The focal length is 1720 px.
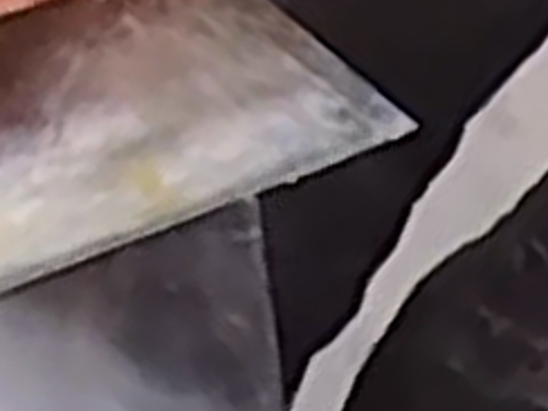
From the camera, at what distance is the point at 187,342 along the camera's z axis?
1.005ft

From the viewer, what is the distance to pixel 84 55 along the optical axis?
1.186 ft

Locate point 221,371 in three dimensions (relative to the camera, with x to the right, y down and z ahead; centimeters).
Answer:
(-0.9, 2.9, 30.2)

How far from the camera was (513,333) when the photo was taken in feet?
2.69

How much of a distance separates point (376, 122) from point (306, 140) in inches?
0.70

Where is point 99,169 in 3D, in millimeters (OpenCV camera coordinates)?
(-34, -7, 335)

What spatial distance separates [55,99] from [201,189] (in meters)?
0.04

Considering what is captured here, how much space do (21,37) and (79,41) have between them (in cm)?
1.2

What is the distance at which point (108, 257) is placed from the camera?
0.32 meters

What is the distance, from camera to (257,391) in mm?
300

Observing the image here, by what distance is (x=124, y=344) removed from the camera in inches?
11.94

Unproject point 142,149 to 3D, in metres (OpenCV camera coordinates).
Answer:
(-0.026, -0.011, 0.340)

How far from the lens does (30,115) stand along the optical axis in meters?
0.34

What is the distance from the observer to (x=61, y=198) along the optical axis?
0.33 meters

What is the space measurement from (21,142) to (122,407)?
0.07m

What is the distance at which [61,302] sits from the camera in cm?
30.8

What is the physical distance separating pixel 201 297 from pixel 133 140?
0.145 feet
